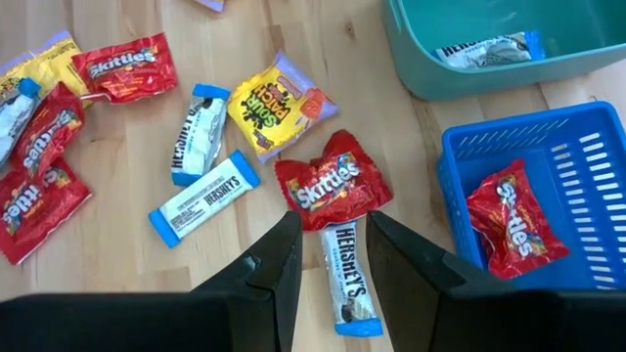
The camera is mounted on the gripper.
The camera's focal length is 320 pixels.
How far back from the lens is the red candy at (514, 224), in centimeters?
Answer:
23.5 centimeters
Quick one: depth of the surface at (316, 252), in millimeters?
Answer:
252 millimeters
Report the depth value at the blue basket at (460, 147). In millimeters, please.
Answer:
230 millimeters
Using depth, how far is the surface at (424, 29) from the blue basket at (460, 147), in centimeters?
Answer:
11.9 centimeters
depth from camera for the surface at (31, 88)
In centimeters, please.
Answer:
27.0 centimeters
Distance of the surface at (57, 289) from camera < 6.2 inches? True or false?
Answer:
False
